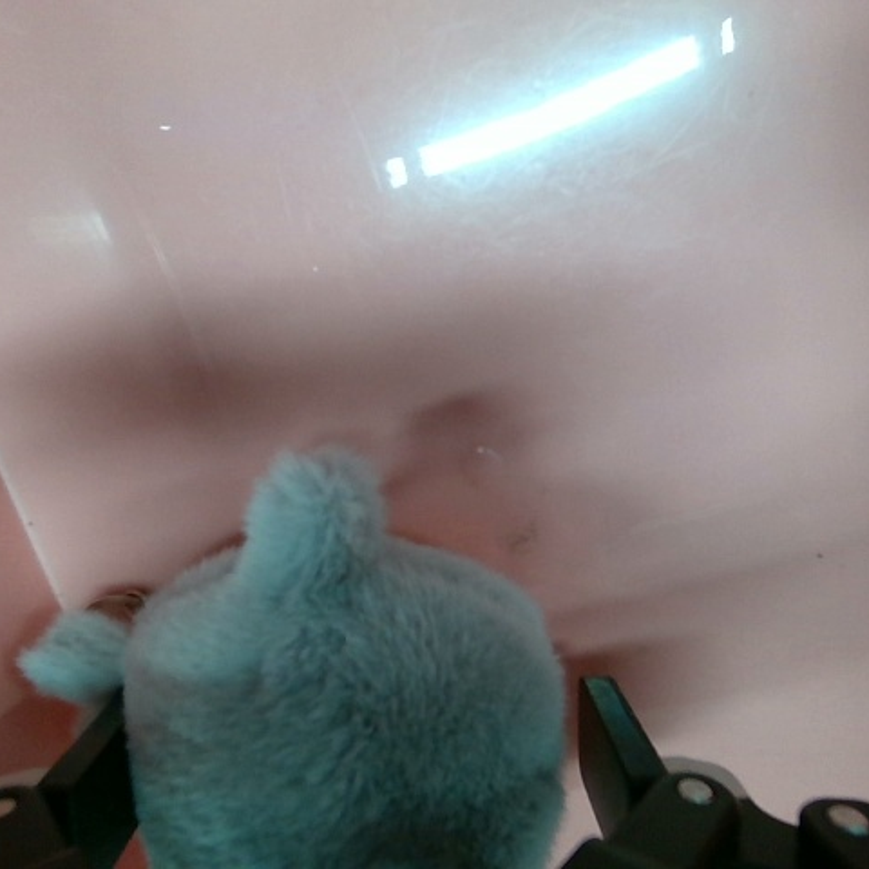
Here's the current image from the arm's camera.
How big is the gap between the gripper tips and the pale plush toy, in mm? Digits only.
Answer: 45
